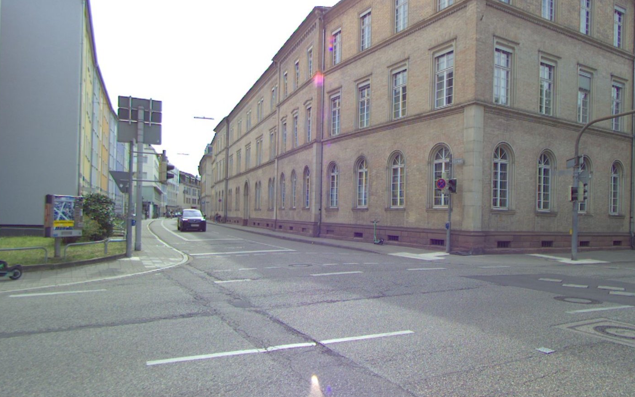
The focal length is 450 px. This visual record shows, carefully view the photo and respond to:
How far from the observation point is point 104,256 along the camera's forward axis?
12.8 meters

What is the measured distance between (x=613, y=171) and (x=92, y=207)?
83.6ft

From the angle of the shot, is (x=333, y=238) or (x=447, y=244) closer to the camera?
(x=447, y=244)

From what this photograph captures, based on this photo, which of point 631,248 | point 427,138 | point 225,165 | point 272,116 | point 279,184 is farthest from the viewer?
point 225,165

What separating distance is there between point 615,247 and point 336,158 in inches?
604

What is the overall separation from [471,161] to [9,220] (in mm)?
21401

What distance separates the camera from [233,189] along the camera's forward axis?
184ft

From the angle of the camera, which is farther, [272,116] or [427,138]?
[272,116]

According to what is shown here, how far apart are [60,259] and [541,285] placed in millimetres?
11314

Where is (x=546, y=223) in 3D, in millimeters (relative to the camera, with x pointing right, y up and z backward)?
(10634, -1100, -20549)

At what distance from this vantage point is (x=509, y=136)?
19.3 meters

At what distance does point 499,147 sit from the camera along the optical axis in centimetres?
1940

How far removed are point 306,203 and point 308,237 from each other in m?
4.28

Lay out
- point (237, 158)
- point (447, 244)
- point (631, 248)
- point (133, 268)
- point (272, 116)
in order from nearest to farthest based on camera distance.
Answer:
point (133, 268) < point (447, 244) < point (631, 248) < point (272, 116) < point (237, 158)

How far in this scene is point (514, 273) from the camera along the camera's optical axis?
1127cm

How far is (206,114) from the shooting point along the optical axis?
36768mm

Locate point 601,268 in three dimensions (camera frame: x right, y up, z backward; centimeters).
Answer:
(846, -199, -1315)

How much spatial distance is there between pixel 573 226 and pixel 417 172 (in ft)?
27.6

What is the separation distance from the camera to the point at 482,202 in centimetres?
1840

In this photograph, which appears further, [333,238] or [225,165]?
[225,165]

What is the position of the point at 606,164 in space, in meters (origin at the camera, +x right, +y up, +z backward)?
(15.04, 1.71, -23.10)

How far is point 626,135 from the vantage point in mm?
24022

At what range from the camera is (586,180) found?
73.3ft
